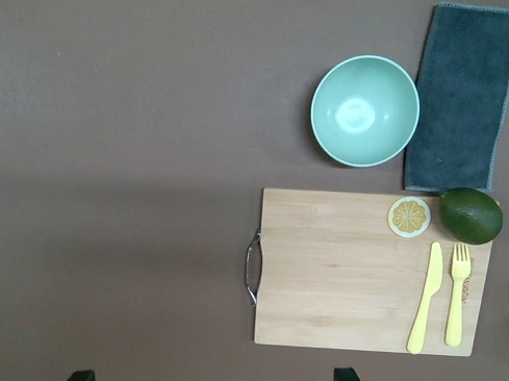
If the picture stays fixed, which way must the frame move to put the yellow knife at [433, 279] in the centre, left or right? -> right
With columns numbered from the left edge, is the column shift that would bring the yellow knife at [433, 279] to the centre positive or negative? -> negative
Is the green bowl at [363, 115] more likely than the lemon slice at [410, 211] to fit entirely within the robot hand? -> no
